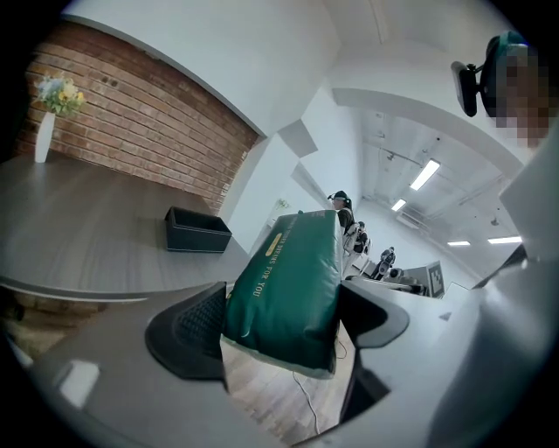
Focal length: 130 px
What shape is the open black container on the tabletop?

It is rectangular.

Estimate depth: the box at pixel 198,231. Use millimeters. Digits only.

355

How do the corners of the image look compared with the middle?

Dark, with black vignetting

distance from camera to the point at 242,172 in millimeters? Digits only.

1010

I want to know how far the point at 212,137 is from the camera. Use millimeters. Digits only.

761

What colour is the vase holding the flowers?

The vase is white.

